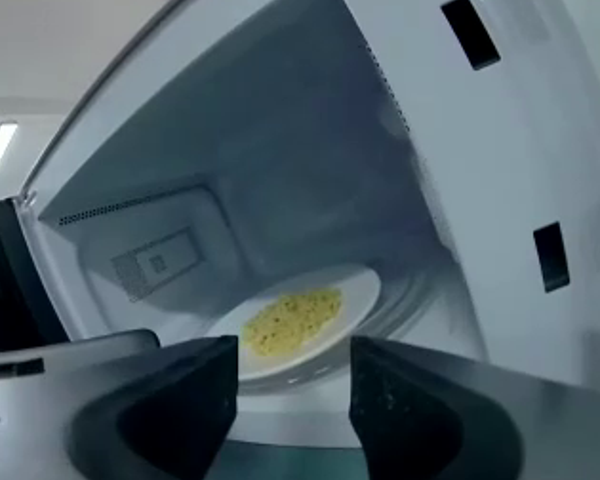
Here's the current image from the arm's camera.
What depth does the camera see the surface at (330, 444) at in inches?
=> approximately 5.9 inches
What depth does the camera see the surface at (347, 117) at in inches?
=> approximately 13.0 inches
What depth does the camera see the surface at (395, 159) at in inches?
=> approximately 13.0 inches
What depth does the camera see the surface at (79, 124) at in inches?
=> approximately 5.3 inches
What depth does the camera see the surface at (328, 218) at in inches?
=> approximately 15.4 inches
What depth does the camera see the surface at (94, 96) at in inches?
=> approximately 4.9 inches
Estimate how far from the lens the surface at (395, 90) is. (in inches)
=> approximately 3.2 inches
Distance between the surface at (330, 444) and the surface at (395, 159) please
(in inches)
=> approximately 11.6 inches
